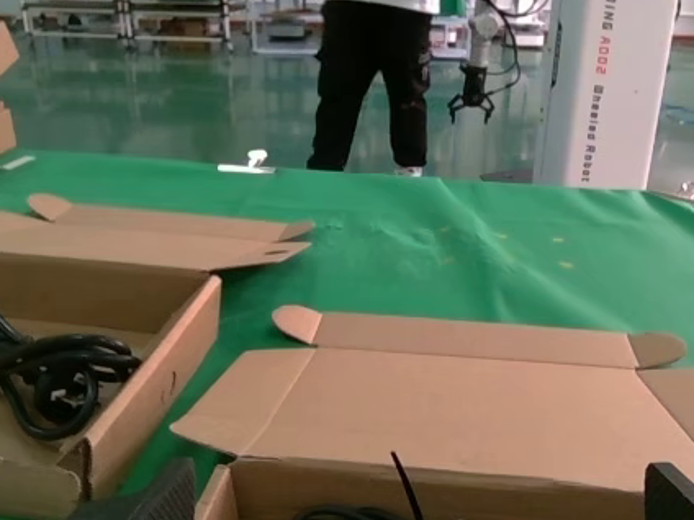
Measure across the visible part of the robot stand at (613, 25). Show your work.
Actual size ≈ 26.3 cm
Edges: (555, 19), (671, 31)
Apparent size = √((671 - 555)² + (31 - 19)²) = 117 px
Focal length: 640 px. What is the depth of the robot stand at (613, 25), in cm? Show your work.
Depth = focal length × actual size / apparent size = 640 × 26.3 / 117 = 143.9 cm
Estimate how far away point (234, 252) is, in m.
0.55
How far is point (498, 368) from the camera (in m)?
0.43
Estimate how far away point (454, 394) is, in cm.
39.1
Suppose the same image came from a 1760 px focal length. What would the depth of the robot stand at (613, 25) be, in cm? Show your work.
Depth = focal length × actual size / apparent size = 1760 × 26.3 / 117 = 395.6 cm
